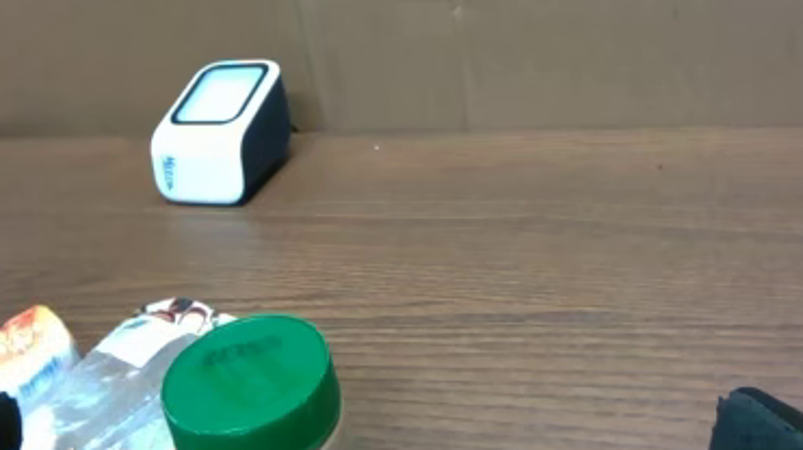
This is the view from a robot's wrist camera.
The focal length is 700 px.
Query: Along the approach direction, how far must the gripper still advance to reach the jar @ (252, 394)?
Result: about 12.5 centimetres
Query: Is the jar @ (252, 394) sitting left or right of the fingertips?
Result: left
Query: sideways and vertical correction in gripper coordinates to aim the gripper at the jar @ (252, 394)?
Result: left: 4.7 centimetres, down: 11.1 centimetres
